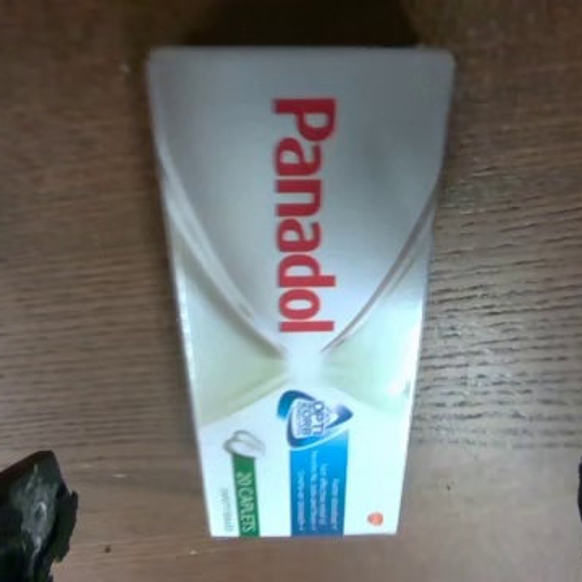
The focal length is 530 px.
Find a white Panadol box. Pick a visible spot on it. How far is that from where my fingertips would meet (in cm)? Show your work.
Where the fingertips would meet: at (299, 482), depth ≈ 9.5 cm
White Panadol box: at (299, 130), depth ≈ 9.1 cm
Forward = object depth − fingertip depth = 9.1 − 9.5 = -0.4 cm
Right of the fingertips ≈ 0.0 cm
Down from the fingertips ≈ -6.3 cm
Straight-line distance = √(forward² + right² + down²) = √((-0.4)² + 0.0² + (-6.3)²) = 6.3 cm
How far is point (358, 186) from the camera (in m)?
0.096
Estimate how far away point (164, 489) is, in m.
0.164
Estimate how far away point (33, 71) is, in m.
0.107
